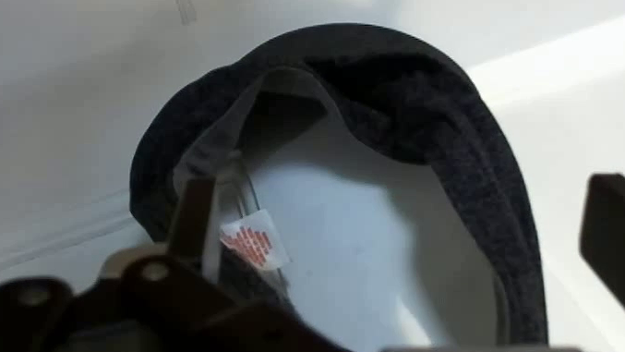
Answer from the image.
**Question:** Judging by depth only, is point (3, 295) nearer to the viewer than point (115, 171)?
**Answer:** yes

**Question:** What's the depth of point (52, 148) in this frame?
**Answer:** 41.0 cm

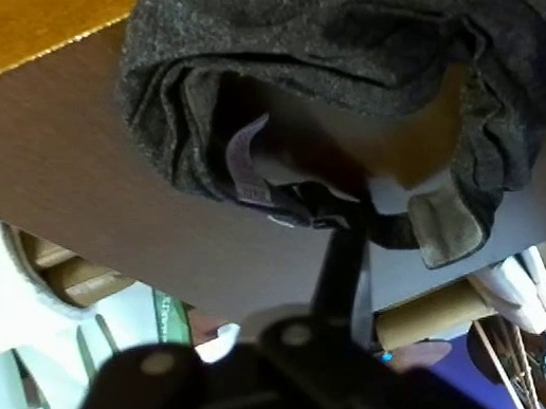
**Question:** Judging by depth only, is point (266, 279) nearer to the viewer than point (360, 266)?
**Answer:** no

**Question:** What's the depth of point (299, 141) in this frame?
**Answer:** 35.4 cm

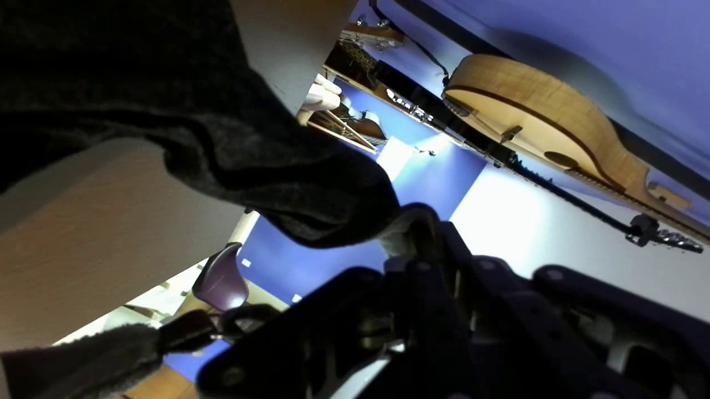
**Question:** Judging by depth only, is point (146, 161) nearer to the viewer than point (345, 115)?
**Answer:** yes

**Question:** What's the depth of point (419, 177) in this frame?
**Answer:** 334.7 cm

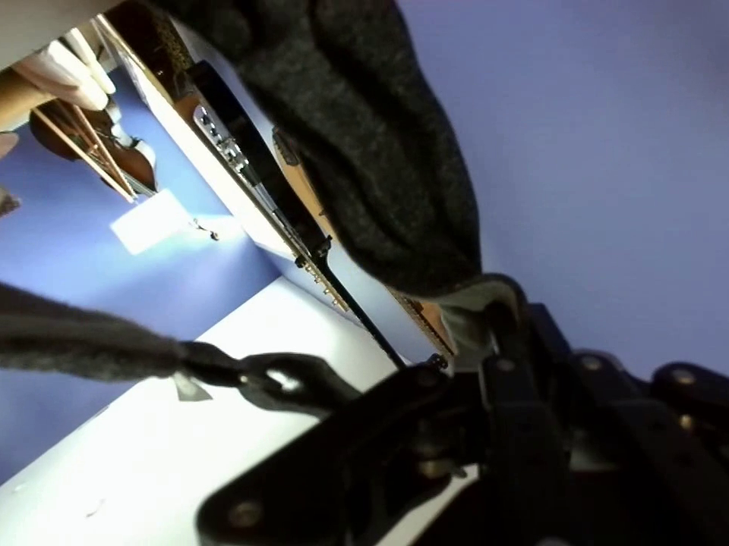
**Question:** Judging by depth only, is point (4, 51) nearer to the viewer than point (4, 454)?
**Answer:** yes

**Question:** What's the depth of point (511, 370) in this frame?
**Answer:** 12.1 cm

